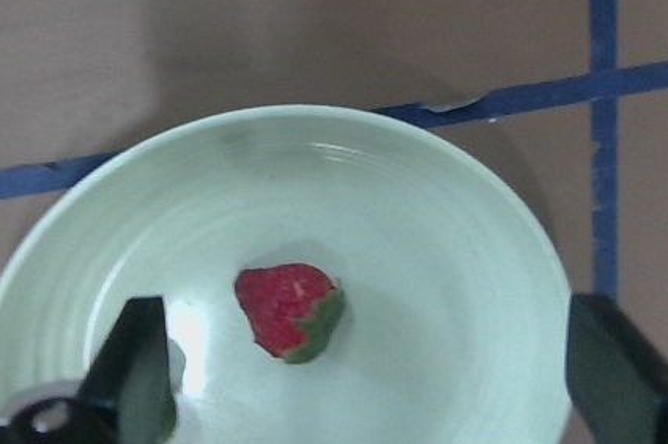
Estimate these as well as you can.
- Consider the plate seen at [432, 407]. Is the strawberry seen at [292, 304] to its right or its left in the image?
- Left.
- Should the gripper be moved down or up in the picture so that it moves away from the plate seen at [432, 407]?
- Up.
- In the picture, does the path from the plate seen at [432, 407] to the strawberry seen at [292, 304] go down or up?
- Up.
